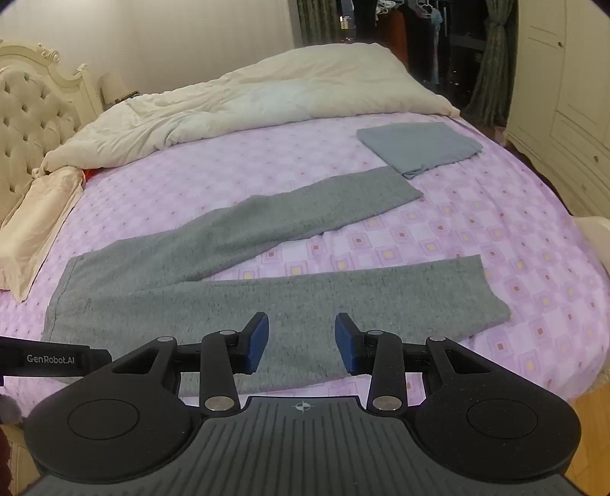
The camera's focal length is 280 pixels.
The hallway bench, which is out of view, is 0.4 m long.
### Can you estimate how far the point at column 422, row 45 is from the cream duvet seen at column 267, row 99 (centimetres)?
approx. 151.4cm

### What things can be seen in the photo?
A bed with a lilac patterned sheet, a cream duvet, a pillow, grey clothing, a tufted headboard, a cream wardrobe, curtains, hanging clothes and a black gripper with blue tips.

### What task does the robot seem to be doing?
It seems to be folding grey clothing on a bed.

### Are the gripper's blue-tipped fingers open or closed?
Open

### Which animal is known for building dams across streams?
The beaver

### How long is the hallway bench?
0.4 m

